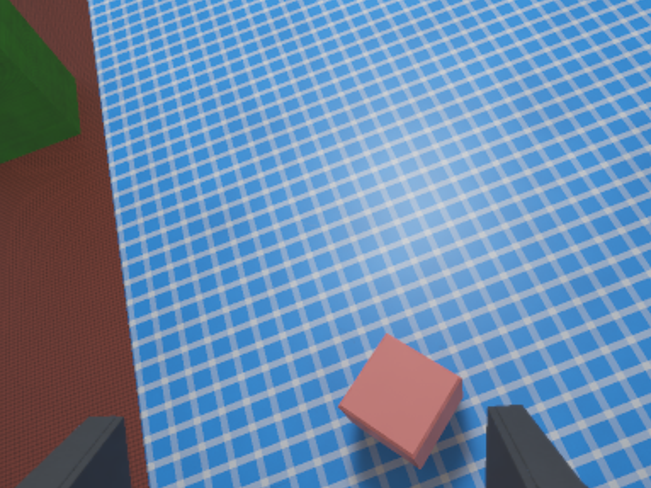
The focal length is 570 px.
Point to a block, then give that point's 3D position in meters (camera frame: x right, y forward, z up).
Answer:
(403, 400), at (0.038, 0.276, -0.076)

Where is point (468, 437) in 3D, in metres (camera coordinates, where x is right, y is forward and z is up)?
(0.077, 0.303, -0.104)

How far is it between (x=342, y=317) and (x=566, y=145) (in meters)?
0.189

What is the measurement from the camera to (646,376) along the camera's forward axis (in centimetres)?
29.7

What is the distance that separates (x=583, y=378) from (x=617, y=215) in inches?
4.19

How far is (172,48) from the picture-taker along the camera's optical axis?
0.502m

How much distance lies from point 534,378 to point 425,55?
25.7 cm

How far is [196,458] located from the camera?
1.090 ft

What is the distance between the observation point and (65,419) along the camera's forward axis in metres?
1.236

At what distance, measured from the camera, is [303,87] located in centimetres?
44.8

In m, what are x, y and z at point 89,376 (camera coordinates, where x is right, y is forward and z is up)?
(-0.506, 1.269, -0.285)

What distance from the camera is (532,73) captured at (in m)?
0.406

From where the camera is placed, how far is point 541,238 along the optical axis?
1.134ft

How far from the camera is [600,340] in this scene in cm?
31.0
